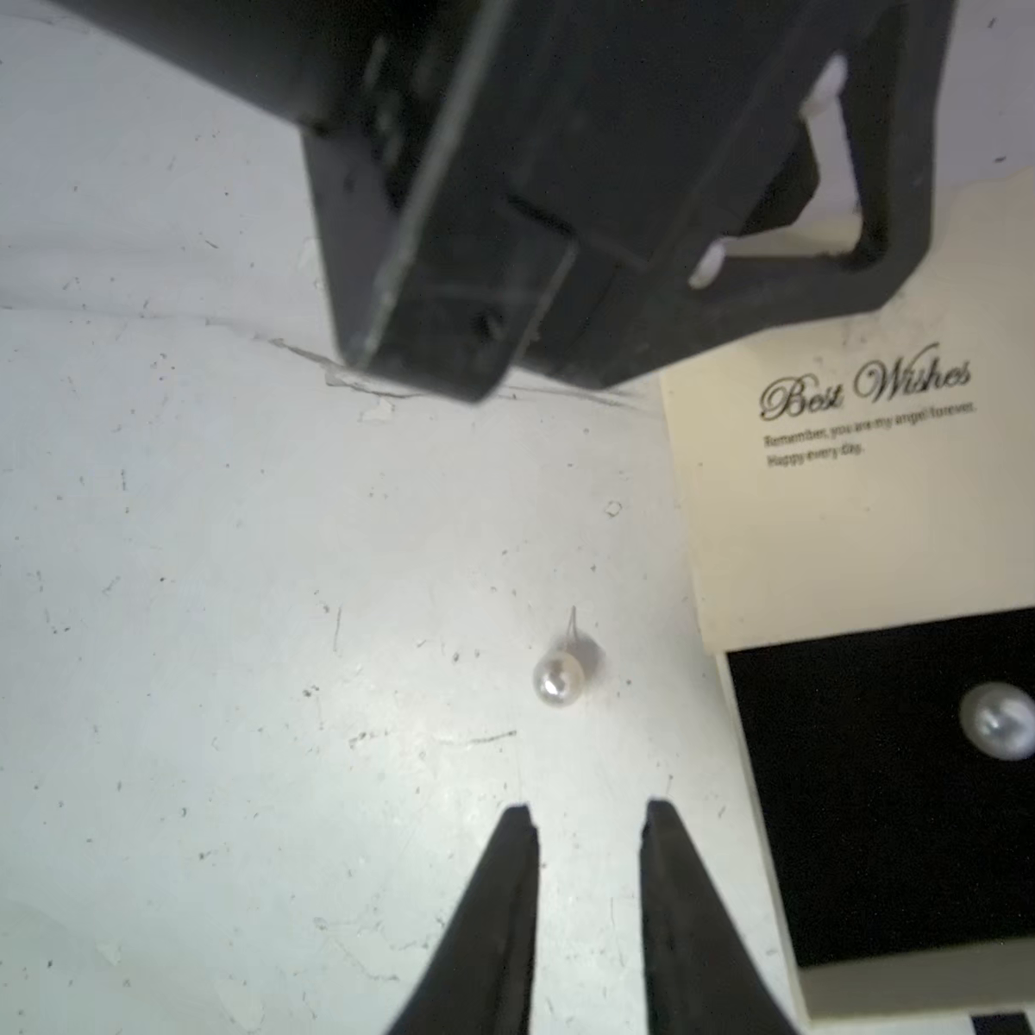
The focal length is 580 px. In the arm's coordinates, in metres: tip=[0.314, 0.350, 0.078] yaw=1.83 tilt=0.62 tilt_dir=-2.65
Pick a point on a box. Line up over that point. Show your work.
Box: at (911, 566)
Where the gripper would land: (622, 745)
Gap right in the picture ≈ 0.060 m
Gap up in the picture ≈ 0.043 m
Picture right, in the arm's axes = (cos(yaw), sin(yaw)) = (cos(1.83), sin(1.83)) = (-0.256, 0.967)
Picture up, in the arm's axes = (-sin(yaw), cos(yaw)) = (-0.967, -0.256)
Move = gap right × picture right + gap up × picture up = 0.060 × (-0.256, 0.967) + 0.043 × (-0.967, -0.256) = (-0.057, 0.047) m
New position = tip + move = (0.314, 0.350) + (-0.057, 0.047) = (0.257, 0.397) m
Distance to move = √((-0.057)² + 0.047²) = 0.074 m
Lined up before the move (within 0.02 m)? 0.074 ≥ 0.02, so no
